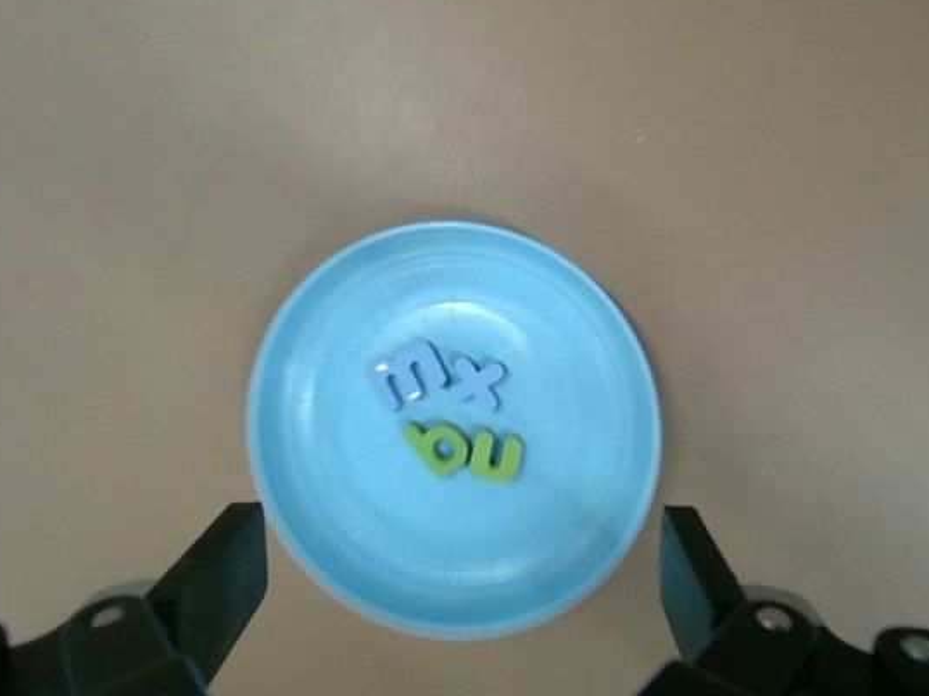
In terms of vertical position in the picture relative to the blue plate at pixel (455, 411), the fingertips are further down.
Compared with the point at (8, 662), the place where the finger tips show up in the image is higher.
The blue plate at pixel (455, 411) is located 180mm from the end effector's fingertips.
